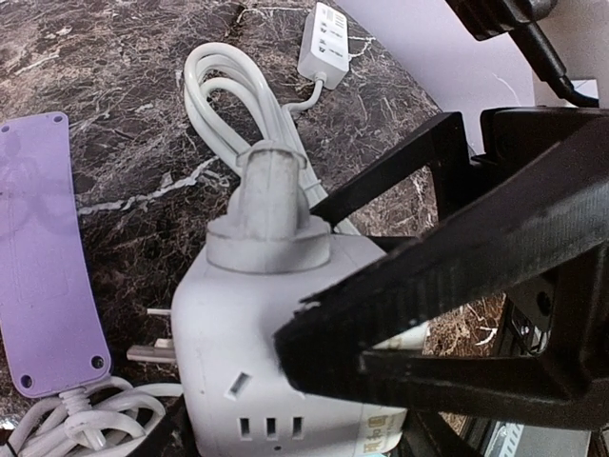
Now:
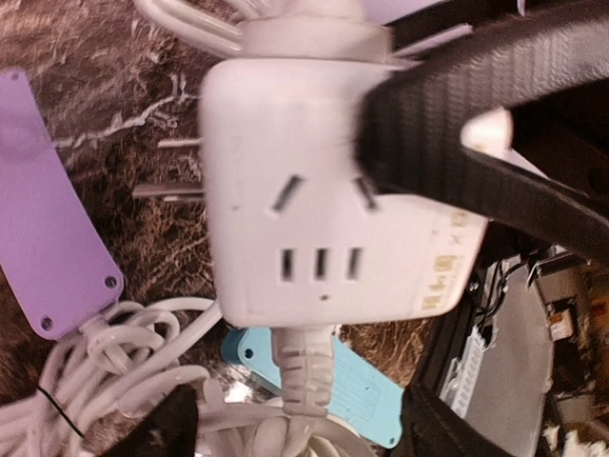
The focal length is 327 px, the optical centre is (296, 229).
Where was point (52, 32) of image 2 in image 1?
[94, 82]
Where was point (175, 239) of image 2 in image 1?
hidden
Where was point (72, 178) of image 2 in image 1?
[123, 242]
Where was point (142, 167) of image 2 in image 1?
[195, 230]
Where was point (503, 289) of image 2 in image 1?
hidden
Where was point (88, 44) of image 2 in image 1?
[133, 95]
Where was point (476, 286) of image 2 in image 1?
[527, 330]
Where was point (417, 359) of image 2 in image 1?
hidden
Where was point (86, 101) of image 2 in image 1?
[133, 158]
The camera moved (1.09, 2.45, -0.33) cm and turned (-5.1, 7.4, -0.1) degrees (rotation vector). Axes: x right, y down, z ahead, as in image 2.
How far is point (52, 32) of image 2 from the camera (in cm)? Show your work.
Same point in image 1: (94, 82)
Lens distortion: too large to triangulate
Depth ~ 17.7 cm
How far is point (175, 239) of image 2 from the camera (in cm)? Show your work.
Same point in image 1: hidden, so can't triangulate
Depth ~ 20.0 cm
